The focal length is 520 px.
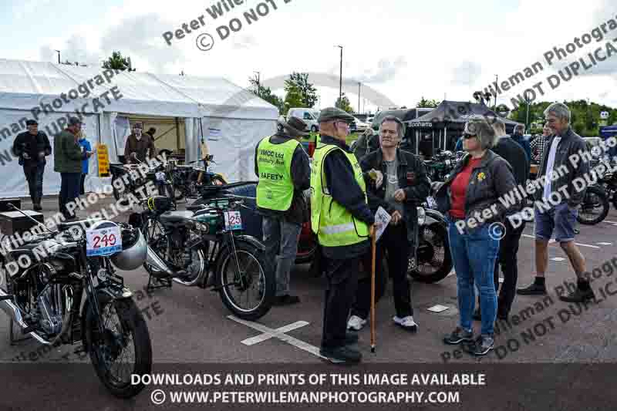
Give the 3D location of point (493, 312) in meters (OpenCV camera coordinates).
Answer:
(1.40, 0.82, 3.92)

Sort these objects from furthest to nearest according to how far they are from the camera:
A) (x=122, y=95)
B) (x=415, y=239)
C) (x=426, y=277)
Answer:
(x=122, y=95) → (x=426, y=277) → (x=415, y=239)

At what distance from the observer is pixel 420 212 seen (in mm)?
5633

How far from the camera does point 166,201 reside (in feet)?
18.8

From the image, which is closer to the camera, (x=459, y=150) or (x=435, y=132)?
(x=459, y=150)

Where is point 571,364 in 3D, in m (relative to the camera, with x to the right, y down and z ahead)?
(1.93, 1.17, 3.79)

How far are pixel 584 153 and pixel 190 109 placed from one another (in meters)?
11.0

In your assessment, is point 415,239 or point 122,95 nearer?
point 415,239

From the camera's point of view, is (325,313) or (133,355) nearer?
(133,355)

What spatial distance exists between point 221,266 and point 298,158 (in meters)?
1.23

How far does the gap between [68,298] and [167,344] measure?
94 cm

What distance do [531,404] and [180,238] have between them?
3.59 m

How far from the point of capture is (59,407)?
10.4 feet

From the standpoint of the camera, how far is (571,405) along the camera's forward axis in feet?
10.5

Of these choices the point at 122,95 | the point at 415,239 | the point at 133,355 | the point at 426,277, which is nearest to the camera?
the point at 133,355

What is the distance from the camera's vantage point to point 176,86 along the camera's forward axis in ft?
49.2

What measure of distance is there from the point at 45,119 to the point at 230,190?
8075 mm

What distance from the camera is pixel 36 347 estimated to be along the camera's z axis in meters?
4.04

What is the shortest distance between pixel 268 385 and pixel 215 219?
1.95 m

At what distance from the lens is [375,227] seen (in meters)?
3.80

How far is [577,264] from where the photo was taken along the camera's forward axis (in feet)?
17.1

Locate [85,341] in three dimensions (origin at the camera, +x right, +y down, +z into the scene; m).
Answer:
(-1.43, 0.88, 3.32)

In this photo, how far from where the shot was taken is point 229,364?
12.3 feet
